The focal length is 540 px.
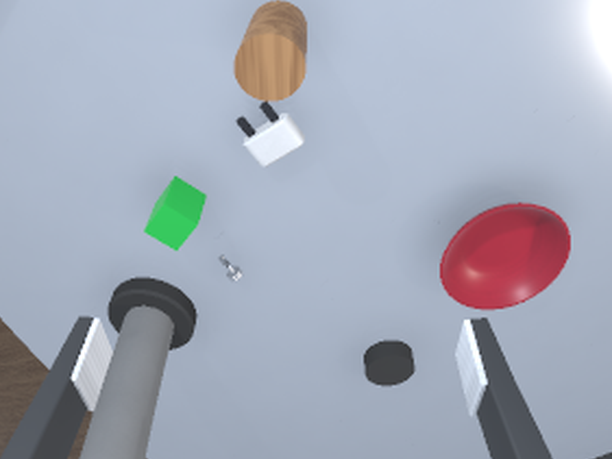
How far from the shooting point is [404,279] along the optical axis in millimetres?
502

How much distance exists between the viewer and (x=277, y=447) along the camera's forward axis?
69.6 centimetres

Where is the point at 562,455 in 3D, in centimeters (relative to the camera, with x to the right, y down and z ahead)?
(40.7, 37.8, 75.0)

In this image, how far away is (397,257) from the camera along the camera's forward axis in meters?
0.485

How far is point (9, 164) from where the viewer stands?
0.430 metres

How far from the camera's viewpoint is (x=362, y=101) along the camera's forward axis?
39.2cm

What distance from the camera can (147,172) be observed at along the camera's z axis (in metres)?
0.433

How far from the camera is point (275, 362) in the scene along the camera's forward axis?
0.579 metres

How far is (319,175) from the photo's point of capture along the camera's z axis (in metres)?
0.432
